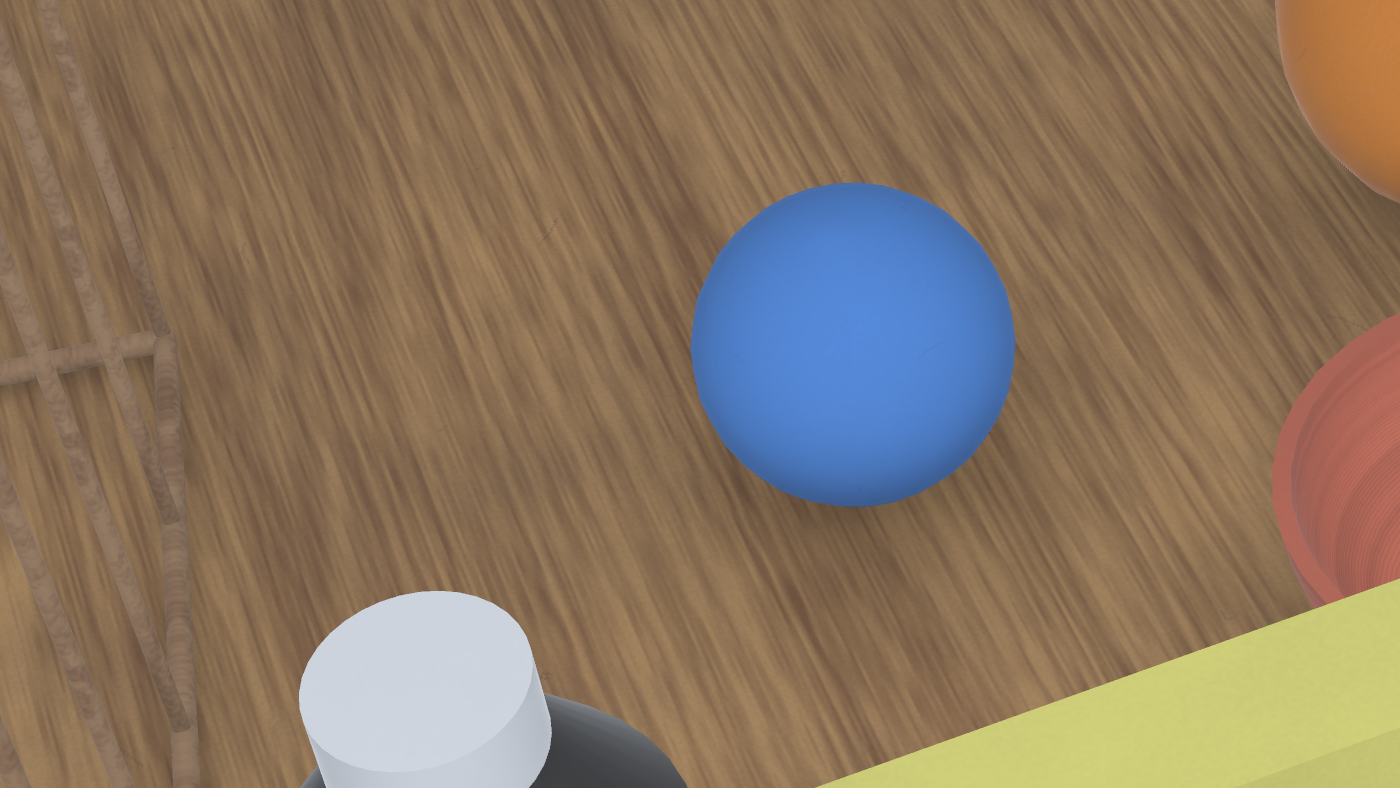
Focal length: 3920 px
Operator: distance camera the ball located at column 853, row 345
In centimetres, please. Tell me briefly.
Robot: Around 63.8 cm.
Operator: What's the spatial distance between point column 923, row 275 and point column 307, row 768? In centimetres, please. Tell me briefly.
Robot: approx 13.1 cm
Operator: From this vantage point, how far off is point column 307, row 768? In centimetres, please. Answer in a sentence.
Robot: It's roughly 65.4 cm from the lens.
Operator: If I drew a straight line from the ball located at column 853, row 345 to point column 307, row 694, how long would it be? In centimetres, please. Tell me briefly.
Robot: Just about 16.8 cm.
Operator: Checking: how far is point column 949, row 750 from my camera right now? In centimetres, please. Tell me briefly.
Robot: Depth: 44.0 cm.
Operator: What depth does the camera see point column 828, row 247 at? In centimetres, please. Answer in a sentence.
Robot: The depth is 64.3 cm.
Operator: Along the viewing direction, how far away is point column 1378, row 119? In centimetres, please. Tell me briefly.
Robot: 66.8 cm or so.
